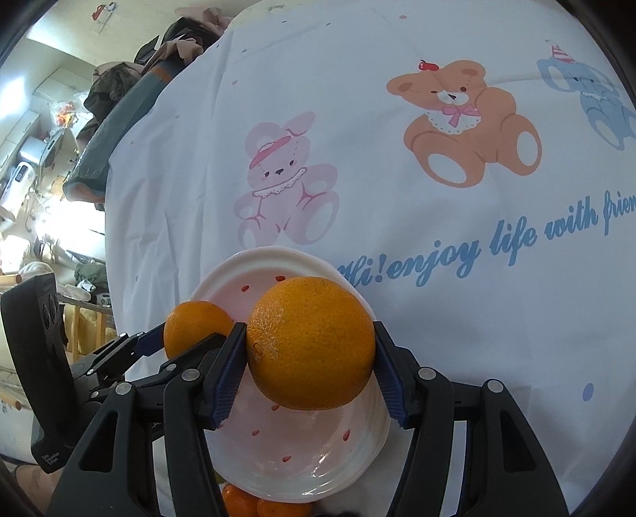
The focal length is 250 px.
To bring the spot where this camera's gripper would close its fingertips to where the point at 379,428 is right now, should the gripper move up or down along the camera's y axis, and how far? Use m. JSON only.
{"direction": "down", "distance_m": 0.053}

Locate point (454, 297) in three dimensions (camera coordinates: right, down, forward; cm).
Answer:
(8.0, 1.8, 11.6)

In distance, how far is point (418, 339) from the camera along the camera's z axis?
4.83 inches

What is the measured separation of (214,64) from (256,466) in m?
0.641

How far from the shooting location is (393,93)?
0.162m

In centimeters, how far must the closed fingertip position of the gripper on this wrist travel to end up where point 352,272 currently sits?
5.1

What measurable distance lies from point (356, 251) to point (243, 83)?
324 mm

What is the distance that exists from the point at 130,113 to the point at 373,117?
22.42 inches

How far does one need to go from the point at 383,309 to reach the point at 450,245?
0.180 ft

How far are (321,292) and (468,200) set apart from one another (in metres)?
0.105

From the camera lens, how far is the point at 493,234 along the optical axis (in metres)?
0.108

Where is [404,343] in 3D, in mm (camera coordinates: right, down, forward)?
(55, 45, 127)

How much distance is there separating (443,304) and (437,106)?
0.145 m

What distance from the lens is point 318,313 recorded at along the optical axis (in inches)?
3.59

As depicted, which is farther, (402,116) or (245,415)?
(245,415)

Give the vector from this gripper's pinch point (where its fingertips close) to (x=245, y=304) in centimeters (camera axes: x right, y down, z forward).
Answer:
(-5.4, -0.2, 7.1)

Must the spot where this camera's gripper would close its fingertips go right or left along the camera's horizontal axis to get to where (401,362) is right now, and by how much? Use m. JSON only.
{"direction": "right", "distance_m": 0.032}

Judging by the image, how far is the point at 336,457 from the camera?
0.122 m

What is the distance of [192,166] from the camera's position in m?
0.303

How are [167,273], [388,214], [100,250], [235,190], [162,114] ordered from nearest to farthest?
[388,214], [235,190], [167,273], [162,114], [100,250]

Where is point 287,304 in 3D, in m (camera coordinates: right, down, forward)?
(-0.008, 0.016, 0.096)

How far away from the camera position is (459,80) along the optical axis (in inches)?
5.06

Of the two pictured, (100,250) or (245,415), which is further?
(100,250)

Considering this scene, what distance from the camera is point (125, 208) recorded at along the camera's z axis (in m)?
0.334

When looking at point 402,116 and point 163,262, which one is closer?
point 402,116

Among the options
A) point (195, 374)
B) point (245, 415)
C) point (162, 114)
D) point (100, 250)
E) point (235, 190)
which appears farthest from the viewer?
point (100, 250)

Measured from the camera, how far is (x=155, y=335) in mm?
172
